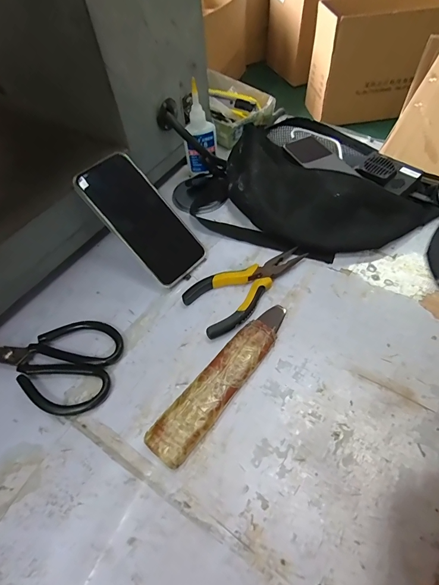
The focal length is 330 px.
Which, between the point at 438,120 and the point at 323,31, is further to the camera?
the point at 323,31

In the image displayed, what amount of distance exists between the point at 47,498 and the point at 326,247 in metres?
0.387

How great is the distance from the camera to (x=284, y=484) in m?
0.279

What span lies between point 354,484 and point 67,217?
15.84 inches

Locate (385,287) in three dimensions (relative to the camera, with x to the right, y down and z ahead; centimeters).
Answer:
(19.3, -0.6, 38.5)

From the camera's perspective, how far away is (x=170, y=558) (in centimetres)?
25.7

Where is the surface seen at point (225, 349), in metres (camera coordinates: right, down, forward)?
(0.006, 0.058, 0.336)

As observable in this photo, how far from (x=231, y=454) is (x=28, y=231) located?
318mm

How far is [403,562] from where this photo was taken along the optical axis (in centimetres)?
24.6

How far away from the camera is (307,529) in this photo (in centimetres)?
26.1

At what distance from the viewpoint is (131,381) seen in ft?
1.116

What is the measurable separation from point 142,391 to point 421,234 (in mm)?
389

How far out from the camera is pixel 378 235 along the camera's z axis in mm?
420

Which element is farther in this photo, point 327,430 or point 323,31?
point 323,31

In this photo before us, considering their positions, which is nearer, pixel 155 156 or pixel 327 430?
pixel 327 430

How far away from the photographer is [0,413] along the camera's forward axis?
330mm

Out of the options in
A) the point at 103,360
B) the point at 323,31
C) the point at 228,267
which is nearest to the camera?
the point at 103,360

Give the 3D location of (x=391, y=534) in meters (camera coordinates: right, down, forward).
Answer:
(0.132, 0.187, 0.256)

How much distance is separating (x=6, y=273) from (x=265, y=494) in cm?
34.0

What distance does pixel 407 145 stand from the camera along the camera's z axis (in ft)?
1.608

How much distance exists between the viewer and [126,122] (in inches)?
15.80

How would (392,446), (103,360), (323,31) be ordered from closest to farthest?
(392,446) → (103,360) → (323,31)

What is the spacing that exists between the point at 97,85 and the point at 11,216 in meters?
0.177
